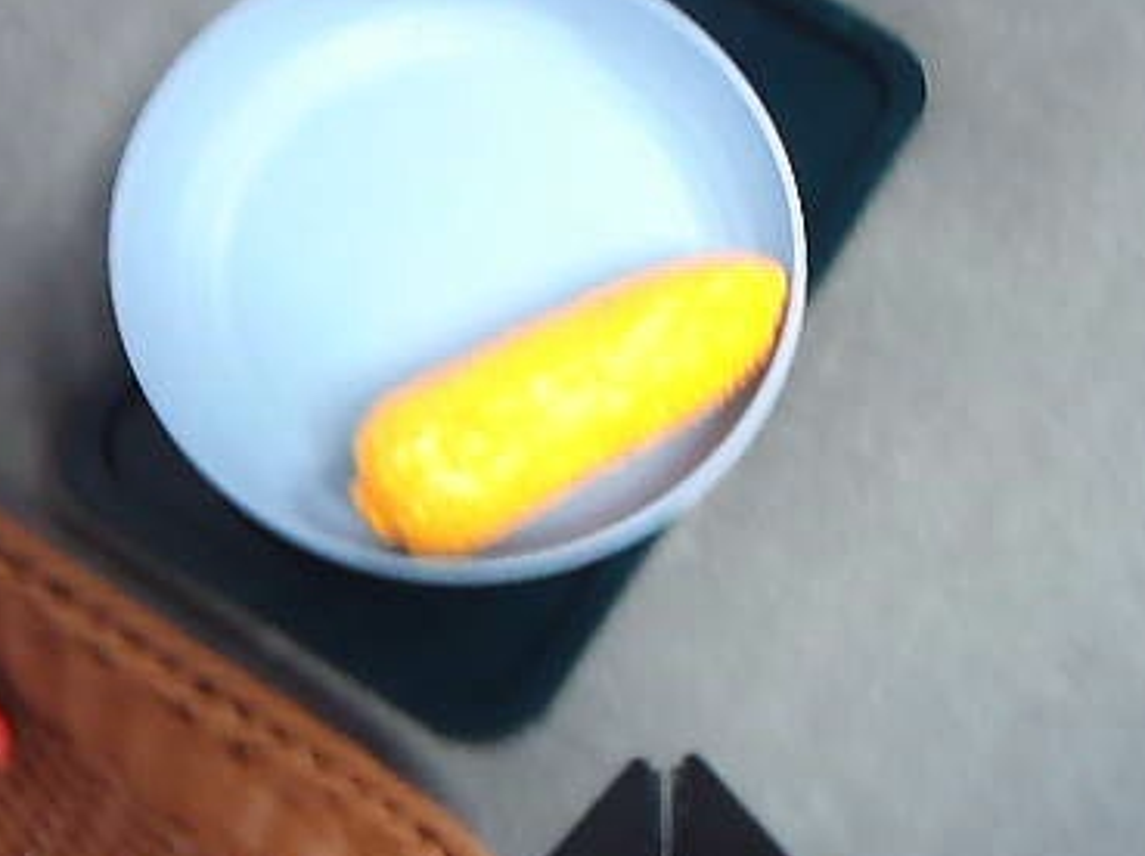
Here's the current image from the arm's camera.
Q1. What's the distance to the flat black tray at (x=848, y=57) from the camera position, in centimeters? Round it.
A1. 48 centimeters from the camera.

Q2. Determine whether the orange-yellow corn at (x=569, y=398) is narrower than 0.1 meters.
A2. Yep.

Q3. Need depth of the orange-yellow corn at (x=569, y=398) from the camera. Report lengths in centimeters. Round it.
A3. Close to 39 centimeters.

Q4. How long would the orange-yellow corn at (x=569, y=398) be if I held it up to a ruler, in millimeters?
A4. 142 millimeters or so.

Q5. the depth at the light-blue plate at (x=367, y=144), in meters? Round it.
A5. That's 0.46 meters.

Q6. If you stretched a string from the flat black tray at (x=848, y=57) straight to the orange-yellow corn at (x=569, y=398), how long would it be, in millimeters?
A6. About 171 millimeters.

